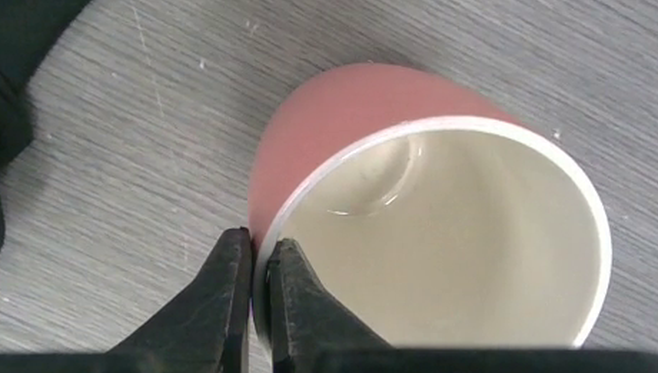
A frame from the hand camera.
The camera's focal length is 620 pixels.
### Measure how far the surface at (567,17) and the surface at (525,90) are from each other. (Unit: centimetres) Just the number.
2.9

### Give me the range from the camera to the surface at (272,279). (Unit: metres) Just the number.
0.114

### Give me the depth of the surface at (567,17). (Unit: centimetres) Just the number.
22.8

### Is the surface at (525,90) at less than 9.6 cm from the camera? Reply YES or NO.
NO

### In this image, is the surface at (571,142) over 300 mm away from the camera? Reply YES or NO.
NO

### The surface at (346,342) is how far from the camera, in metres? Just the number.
0.085

